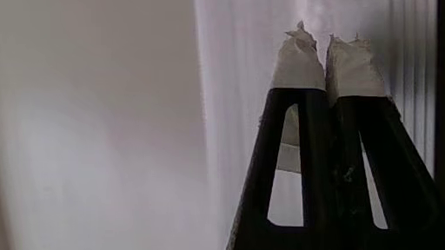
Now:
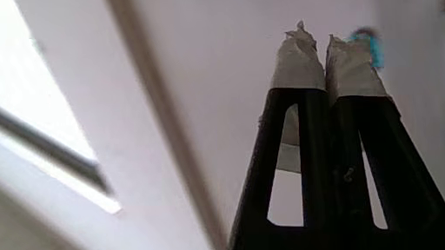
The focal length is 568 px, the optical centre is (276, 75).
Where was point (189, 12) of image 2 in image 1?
[65, 242]
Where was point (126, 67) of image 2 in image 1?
out of view
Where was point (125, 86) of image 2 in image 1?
out of view
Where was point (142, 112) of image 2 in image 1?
out of view
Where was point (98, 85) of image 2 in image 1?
out of view
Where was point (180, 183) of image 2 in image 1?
out of view
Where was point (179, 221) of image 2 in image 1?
out of view
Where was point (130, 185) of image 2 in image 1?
out of view
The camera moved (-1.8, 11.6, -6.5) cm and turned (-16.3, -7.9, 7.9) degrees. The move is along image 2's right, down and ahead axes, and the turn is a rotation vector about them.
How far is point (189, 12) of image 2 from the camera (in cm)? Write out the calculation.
Same point in image 1: (65, 242)
Lens distortion: small
Without the rotation = (65, 242) rotated by (16.3, 7.9, -7.9) degrees = (170, 93)
Parallax in y = 93 - 12 = 81 px
Pixels from centre = 93 - 75 = 18 px
Depth = (focal length × move down - pixels from centre × move ahead) / parallax = (568 × 11.6 - 18 × (-6.5)) / 81 = (6588.8 - (-117)) / 81 = 6705.8 / 81 = 82.8 cm
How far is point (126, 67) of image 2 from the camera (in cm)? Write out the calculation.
Same point in image 1: out of view, so can't triangulate
Depth ≈ 99.0 cm
